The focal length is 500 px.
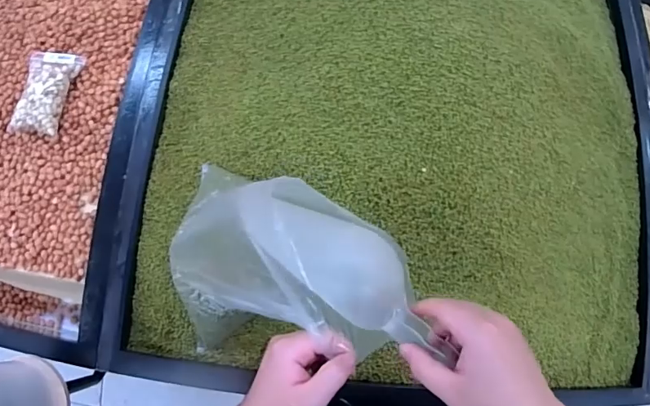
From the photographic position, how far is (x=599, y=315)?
0.646 m

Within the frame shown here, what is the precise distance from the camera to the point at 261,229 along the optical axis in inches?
16.23

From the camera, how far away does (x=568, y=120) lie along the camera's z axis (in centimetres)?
70.0

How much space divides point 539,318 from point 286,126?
1.421 feet

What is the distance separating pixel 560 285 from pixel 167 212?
553mm

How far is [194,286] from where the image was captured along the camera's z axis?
564 mm

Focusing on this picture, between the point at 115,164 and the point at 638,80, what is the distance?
830 millimetres

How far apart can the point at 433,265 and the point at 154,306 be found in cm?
35.9

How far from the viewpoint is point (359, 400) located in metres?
0.688

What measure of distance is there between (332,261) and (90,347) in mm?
366

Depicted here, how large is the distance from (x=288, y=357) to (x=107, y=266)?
30.6 centimetres

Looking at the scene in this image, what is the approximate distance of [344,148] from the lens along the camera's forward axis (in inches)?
24.54

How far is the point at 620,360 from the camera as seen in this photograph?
62.9cm

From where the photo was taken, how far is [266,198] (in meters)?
0.401

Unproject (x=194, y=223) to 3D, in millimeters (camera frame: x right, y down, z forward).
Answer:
(-144, 22, 545)

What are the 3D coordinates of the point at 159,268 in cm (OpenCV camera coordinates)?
(-21.2, 8.3, 61.6)

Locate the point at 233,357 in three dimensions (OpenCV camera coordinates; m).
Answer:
(-0.115, 0.193, 0.602)

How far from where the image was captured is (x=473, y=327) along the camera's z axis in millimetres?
375
